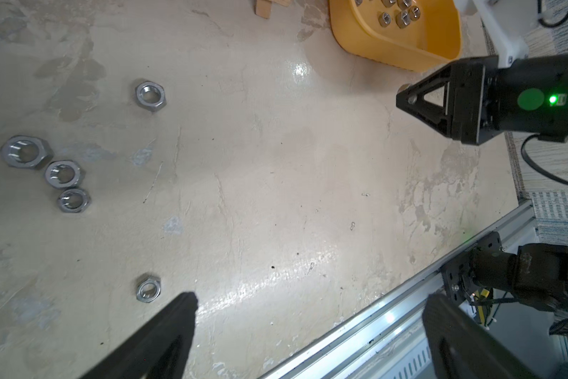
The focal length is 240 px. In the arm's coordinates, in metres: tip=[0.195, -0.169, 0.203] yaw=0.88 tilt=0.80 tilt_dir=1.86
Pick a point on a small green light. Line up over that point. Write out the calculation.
Small green light: pixel (553, 100)
Spot straight below the gripper: (227, 245)
Error right in the image ≈ 0.183 m
Error up in the image ≈ 0.108 m
Image right, in the arm's axes = (cos(yaw), sin(yaw)) = (cos(0.88), sin(0.88)) = (0.637, 0.771)
Image up, in the arm's axes = (-sin(yaw), cos(yaw)) = (-0.771, 0.637)
Move = error right × image right + error up × image up = 0.183 × (0.637, 0.771) + 0.108 × (-0.771, 0.637) = (0.033, 0.210) m
Goal = tip + move = (0.195, -0.169) + (0.033, 0.210) = (0.228, 0.041) m
Distance to move = √(0.033² + 0.210²) = 0.213 m
Lined up before moving (within 0.02 m)? 0.213 ≥ 0.02, so no
